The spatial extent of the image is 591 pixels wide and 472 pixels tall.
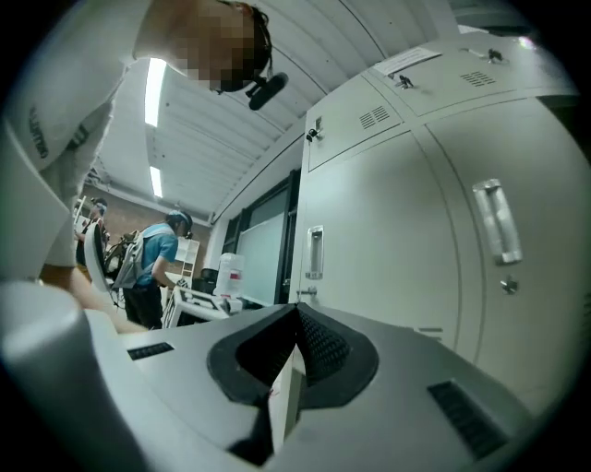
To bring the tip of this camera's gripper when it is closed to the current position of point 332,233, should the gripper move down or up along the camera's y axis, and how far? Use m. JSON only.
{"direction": "up", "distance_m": 0.057}

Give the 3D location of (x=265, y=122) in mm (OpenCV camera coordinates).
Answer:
(-380, -1419, 1442)

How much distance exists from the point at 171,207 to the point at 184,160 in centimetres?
207.4

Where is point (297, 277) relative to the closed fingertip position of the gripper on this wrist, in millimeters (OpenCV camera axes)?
(11, 35, 178)

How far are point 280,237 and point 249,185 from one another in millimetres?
1206

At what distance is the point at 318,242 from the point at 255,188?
2.398 m

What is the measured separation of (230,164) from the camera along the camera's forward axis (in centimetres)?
215.2

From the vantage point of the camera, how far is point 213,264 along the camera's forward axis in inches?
129.01

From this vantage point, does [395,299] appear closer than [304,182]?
Yes

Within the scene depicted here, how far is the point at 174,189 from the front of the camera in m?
2.766

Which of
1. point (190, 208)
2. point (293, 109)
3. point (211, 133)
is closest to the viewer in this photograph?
point (293, 109)

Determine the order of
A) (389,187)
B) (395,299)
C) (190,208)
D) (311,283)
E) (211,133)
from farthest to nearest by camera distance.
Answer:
1. (190,208)
2. (211,133)
3. (311,283)
4. (389,187)
5. (395,299)

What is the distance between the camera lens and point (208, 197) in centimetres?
316.0

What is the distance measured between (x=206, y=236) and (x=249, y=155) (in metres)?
3.231

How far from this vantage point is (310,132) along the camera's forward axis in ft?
1.204

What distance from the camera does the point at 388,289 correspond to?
6.23 inches

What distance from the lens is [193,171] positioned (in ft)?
7.448

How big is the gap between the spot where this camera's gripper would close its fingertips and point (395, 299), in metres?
0.143

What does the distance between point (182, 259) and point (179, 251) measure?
0.845ft

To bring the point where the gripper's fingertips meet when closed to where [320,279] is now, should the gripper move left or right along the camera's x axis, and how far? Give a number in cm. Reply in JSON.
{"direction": "right", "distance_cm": 5.1}

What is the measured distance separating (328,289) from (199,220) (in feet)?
15.750

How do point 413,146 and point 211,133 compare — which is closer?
point 413,146

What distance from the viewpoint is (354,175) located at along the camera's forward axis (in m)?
0.248

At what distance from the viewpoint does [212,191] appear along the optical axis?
2902mm

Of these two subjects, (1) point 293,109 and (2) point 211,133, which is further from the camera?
(2) point 211,133

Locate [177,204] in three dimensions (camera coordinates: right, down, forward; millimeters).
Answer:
(-3336, -896, 3216)

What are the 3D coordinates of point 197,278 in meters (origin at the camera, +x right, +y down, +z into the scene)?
(-1.520, 0.664, 1.847)
